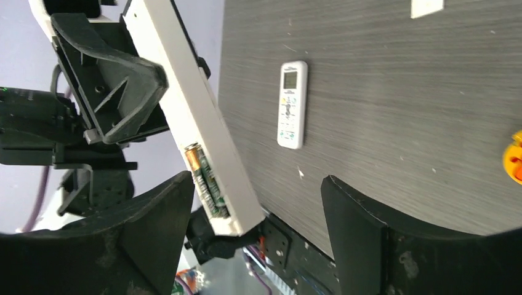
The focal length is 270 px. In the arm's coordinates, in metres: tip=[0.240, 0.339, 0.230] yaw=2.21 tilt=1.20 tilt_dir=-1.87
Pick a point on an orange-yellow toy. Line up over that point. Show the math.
Orange-yellow toy: pixel (509, 152)
Where the gripper would land: (434, 161)
Gap right in the image ≈ 0.065 m
Gap up in the image ≈ 0.013 m
Image right, in the arm's axes = (cos(yaw), sin(yaw)) = (cos(2.21), sin(2.21)) = (-0.597, 0.803)
Image up, in the arm's axes = (-sin(yaw), cos(yaw)) = (-0.803, -0.597)
Move = gap right · image right + gap up · image up = 0.065 · (-0.597, 0.803) + 0.013 · (-0.803, -0.597) = (-0.049, 0.044) m
Goal = tip + move = (0.240, 0.339) + (-0.049, 0.044) = (0.191, 0.383) m
Distance to move = √((-0.049)² + 0.044²) = 0.066 m
Lined up to begin with (within 0.02 m)? 0.066 ≥ 0.02, so no
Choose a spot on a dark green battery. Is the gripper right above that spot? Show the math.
Dark green battery: pixel (209, 176)
Where the gripper would land: (434, 161)
Gap right in the image ≈ -0.014 m
Gap up in the image ≈ 0.002 m
Image right, in the arm's axes = (cos(yaw), sin(yaw)) = (cos(2.21), sin(2.21)) = (-0.597, 0.803)
Image up, in the arm's axes = (-sin(yaw), cos(yaw)) = (-0.803, -0.597)
Move = gap right · image right + gap up · image up = -0.014 · (-0.597, 0.803) + 0.002 · (-0.803, -0.597) = (0.007, -0.012) m
Goal = tip + move = (0.240, 0.339) + (0.007, -0.012) = (0.247, 0.327) m
Distance to move = √(0.007² + (-0.012)²) = 0.014 m
Lined up (within 0.02 m)? 0.014 < 0.02, so yes
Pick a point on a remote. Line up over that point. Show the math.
Remote: pixel (294, 69)
Where the gripper would land: (434, 161)
Gap right in the image ≈ -0.182 m
Gap up in the image ≈ 0.127 m
Image right, in the arm's axes = (cos(yaw), sin(yaw)) = (cos(2.21), sin(2.21)) = (-0.597, 0.803)
Image up, in the arm's axes = (-sin(yaw), cos(yaw)) = (-0.803, -0.597)
Move = gap right · image right + gap up · image up = -0.182 · (-0.597, 0.803) + 0.127 · (-0.803, -0.597) = (0.007, -0.222) m
Goal = tip + move = (0.240, 0.339) + (0.007, -0.222) = (0.247, 0.117) m
Distance to move = √(0.007² + (-0.222)²) = 0.222 m
Lined up to begin with (within 0.02 m)? 0.222 ≥ 0.02, so no
